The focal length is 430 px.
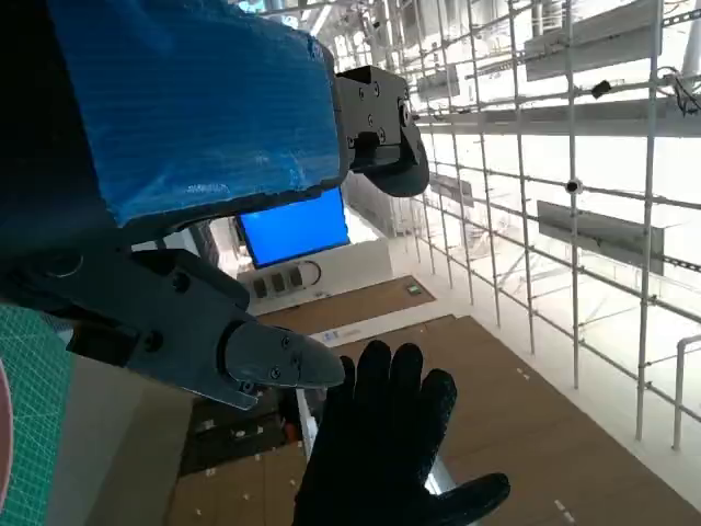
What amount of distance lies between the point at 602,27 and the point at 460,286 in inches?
102.28

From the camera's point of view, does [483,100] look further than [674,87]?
Yes

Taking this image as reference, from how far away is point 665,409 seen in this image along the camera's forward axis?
7.877 ft

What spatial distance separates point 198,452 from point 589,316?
2706 mm

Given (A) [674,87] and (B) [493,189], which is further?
(B) [493,189]

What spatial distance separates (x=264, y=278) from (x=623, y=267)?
3.411 metres

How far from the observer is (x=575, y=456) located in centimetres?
212.4

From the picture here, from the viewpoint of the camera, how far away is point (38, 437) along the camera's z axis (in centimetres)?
43.6

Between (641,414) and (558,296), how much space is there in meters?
0.994

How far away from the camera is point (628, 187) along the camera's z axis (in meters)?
2.356

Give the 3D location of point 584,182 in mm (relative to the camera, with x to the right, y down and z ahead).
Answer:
(1461, -518, 2650)

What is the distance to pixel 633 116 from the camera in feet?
7.164

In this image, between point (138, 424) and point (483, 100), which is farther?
point (483, 100)

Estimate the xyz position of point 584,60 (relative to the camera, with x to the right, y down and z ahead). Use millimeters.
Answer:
(1301, -1134, 2353)

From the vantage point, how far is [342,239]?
1.449 meters

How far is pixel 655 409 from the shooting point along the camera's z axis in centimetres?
241.9

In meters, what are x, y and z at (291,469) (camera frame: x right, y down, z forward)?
(-0.325, 1.158, 2.429)

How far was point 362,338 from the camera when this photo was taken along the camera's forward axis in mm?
3749

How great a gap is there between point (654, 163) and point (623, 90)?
1.346 ft

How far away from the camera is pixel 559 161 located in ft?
9.237

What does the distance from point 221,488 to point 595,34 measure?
316.6 centimetres
